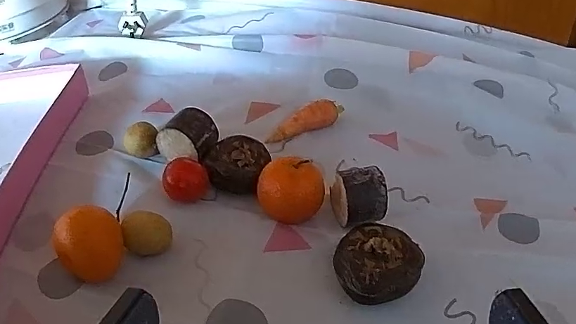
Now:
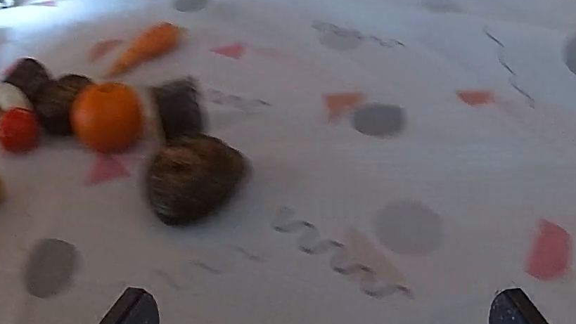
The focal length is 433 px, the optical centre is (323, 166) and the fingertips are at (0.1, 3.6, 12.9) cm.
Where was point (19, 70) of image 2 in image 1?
[187, 119]
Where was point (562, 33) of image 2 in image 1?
out of view
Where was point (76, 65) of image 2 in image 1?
[232, 121]
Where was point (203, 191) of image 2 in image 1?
[396, 278]
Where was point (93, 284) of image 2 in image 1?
out of view
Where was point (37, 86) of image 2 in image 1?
[208, 140]
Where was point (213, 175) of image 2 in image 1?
[405, 265]
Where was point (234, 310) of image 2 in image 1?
out of view
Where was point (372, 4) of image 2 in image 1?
[505, 114]
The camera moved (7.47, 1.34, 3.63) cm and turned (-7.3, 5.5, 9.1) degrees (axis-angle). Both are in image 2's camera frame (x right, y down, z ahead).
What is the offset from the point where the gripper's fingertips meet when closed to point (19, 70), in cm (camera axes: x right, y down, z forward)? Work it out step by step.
In image 1: (187, 119)
Lens distortion: too large to triangulate
Depth ≈ 22.2 cm
Right of the camera ≈ -19.4 cm
Down from the camera ≈ -6.2 cm
From the fingertips = (right, down, depth) - fingertips = (-19.4, -6.2, 22.2) - (0.1, 3.6, 12.9) = (-19.5, -9.8, 9.3) cm
If I closed now, would that point be between the fingertips? no
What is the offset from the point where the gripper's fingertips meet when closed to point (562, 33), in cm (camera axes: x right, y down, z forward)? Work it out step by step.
In image 1: out of view, so can't triangulate
Depth ≈ 25.5 cm
Right of the camera ≈ 16.5 cm
Down from the camera ≈ -9.2 cm
From the fingertips = (right, down, depth) - fingertips = (16.5, -9.2, 25.5) - (0.1, 3.6, 12.9) = (16.4, -12.8, 12.6) cm
If I closed now, would that point be between the fingertips? no
